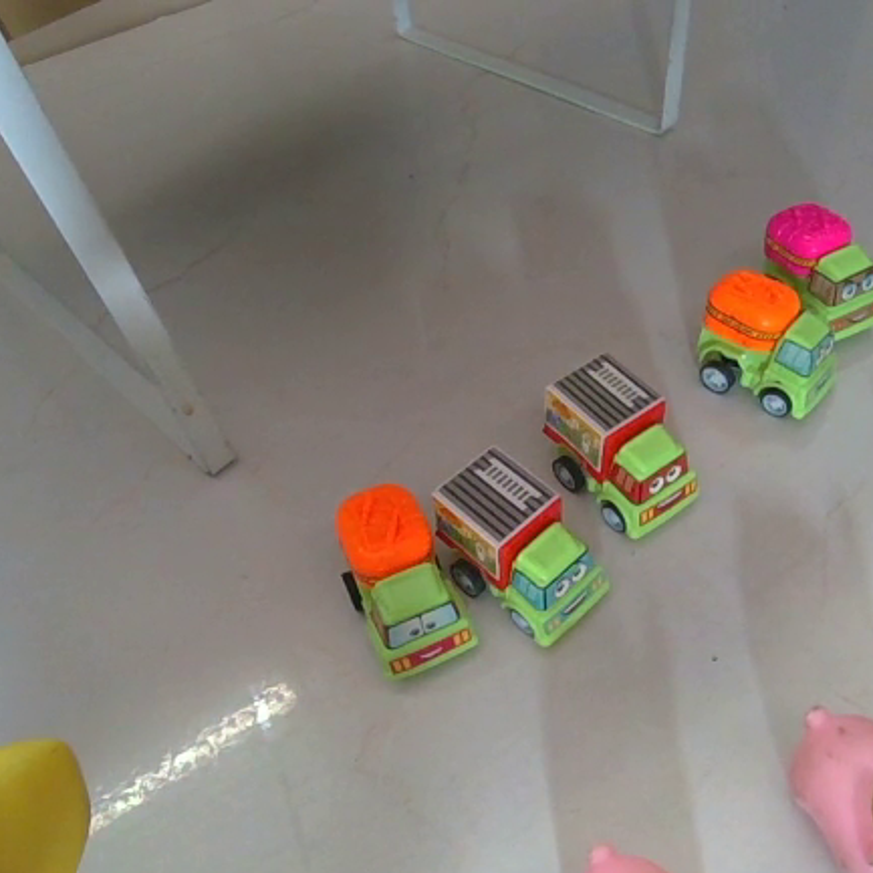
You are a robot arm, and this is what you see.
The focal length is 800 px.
Question: If the orange-topped truck near (x=767, y=343) swapped spots with whatever lies at the centre of the frame, would the centre item head left or right?
Answer: right

Question: If I flick the orange-topped truck near (x=767, y=343) sideways toward whichever left-or-right border of the image is closest, does it go right or left?
Answer: right

